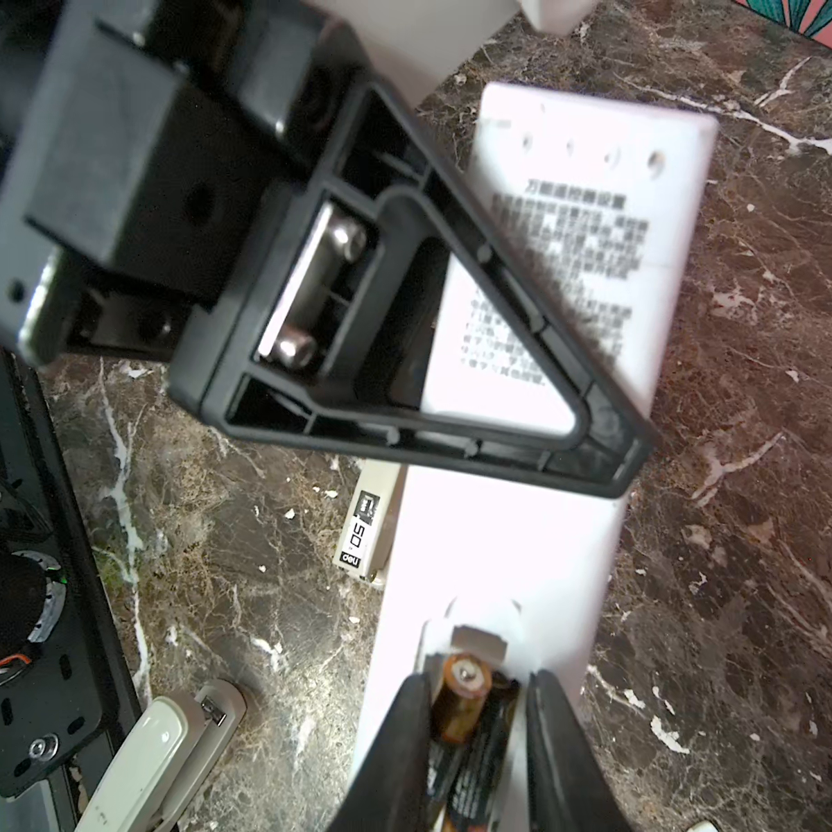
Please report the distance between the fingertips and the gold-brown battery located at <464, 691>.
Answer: 0.2 in
